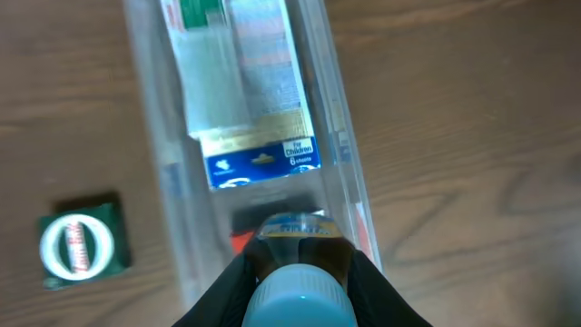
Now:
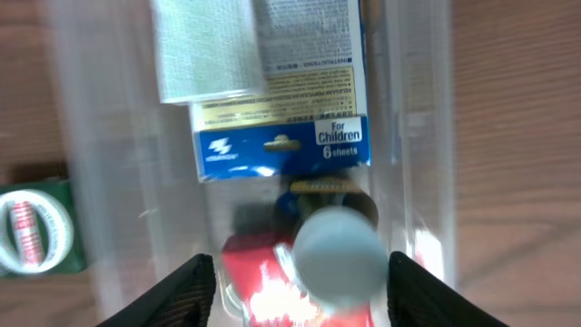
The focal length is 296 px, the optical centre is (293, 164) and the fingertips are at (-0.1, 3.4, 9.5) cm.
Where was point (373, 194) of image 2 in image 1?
[325, 187]
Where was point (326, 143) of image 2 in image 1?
[291, 156]
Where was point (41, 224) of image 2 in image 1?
[90, 239]
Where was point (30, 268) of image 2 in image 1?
[79, 275]
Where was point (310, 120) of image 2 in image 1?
[279, 142]
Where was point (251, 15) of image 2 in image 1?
[240, 80]
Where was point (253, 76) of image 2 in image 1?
[244, 117]
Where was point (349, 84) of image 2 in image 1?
[300, 118]
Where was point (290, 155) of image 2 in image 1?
[268, 166]
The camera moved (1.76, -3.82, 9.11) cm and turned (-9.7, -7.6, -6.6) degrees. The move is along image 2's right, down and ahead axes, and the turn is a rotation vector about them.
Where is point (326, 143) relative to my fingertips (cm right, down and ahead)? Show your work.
Same point in image 1: (291, 156)
Lens distortion: small
With the camera's turn undone = (291, 156) rotated by (9.7, 7.6, 6.6) degrees = (335, 107)
Disparity in y = 107 − 143 = -36 px
Pixels from centre = 107 − 164 = -57 px
Depth = (focal length × move down − pixels from centre × move ahead) ÷ disparity = (296 × (-3.82) − (-57) × 9.11) ÷ (-36) = (-1130.72 − (-519.27)) ÷ (-36) = -611.45 ÷ (-36) = 17.0 cm
Right of the camera = (x − centre x) × depth ÷ focal length = (326 − 293) × 17.0 ÷ 296 = 1.9 cm
Down from the camera = (y − centre y) × depth ÷ focal length = (143 − 164) × 17.0 ÷ 296 = -1.2 cm
From the fingertips = (right, down, depth) − fingertips = (1.9, -1.2, 17.0) − (-0.1, 3.4, 9.5) = (2.0, -4.6, 7.5) cm
Between the fingers? no
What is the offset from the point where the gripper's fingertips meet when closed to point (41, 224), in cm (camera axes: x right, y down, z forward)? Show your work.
Same point in image 1: (90, 239)
Lens distortion: small
With the camera's turn undone = (90, 239) rotated by (9.7, 7.6, 6.6) degrees = (143, 165)
Disparity in x = 143 − 41 = 102 px
Pixels from centre = 143 − 293 = -150 px
Depth = (focal length × move right − pixels from centre × move ahead) ÷ disparity = (296 × 1.76 − (-150) × 9.11) ÷ 102 = (520.96 − (-1366.5)) ÷ 102 = 1887.46 ÷ 102 = 18.5 cm
Right of the camera ≈ -15.9 cm
Down from the camera ≈ 3.8 cm
From the fingertips = (right, down, depth) − fingertips = (-15.9, 3.8, 18.5) − (-0.1, 3.4, 9.5) = (-15.8, 0.4, 9.0) cm
Between the fingers? no
